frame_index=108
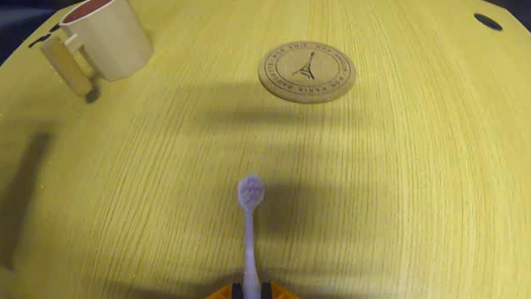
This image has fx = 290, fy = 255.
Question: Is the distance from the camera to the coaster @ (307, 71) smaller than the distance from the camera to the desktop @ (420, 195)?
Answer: no

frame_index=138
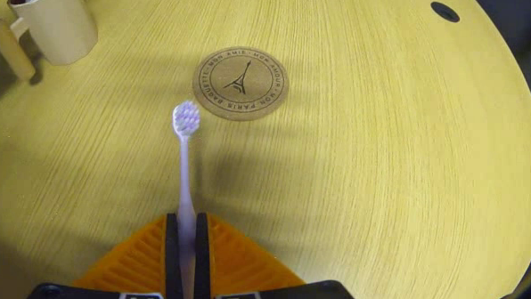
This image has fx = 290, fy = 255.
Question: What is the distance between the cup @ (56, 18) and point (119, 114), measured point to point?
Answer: 12.6 cm

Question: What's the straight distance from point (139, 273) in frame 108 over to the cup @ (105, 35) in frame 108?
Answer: 24.1 cm

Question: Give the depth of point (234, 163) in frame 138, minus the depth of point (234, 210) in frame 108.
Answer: 4.2 cm

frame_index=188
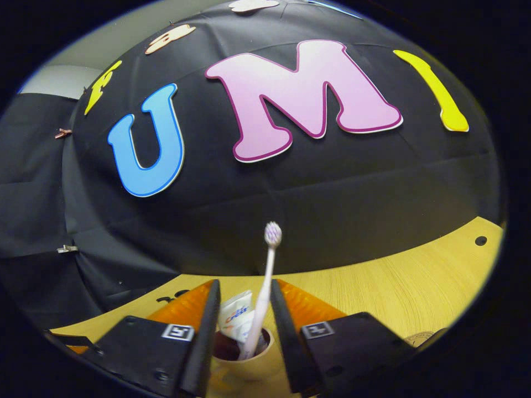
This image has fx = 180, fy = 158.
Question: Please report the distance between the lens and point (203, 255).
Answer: 44.4 cm

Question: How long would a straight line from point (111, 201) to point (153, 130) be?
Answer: 34.8 cm

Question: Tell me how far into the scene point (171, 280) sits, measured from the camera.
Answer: 47.3 cm

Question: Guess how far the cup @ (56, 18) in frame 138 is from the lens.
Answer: 18.6 cm

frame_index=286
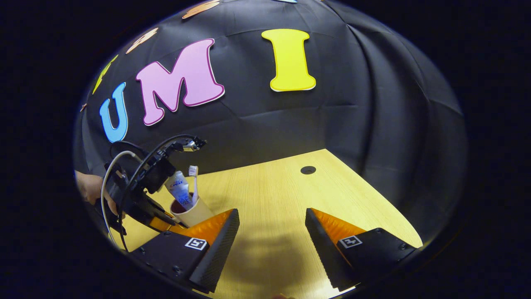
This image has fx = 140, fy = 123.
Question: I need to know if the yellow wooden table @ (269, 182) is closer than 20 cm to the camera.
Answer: no

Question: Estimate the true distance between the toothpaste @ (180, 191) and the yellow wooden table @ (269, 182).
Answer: 26.8 cm

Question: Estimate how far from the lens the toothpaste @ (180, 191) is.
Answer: 21.4 cm

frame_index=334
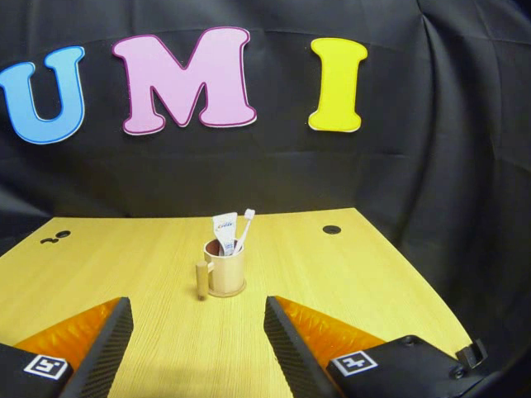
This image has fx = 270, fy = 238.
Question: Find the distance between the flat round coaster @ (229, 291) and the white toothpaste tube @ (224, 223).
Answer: 16.0 cm

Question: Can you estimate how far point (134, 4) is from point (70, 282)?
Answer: 85.6 cm

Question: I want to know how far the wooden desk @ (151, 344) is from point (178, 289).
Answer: 15.9 cm

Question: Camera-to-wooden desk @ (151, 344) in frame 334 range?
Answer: 35.6 cm

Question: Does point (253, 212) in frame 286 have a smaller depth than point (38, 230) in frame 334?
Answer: yes

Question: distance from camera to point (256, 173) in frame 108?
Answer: 19.8 cm

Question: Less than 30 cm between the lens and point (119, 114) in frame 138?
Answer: yes

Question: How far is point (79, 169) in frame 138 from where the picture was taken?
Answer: 20.0 cm

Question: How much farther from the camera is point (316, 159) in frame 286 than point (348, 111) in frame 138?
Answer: 22.6 cm

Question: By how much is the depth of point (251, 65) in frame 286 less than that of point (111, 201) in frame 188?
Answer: 10.4 cm

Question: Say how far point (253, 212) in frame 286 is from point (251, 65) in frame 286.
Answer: 50.3 cm

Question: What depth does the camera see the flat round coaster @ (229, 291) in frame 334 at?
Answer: 50.5 cm

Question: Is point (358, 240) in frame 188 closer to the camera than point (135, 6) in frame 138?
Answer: no

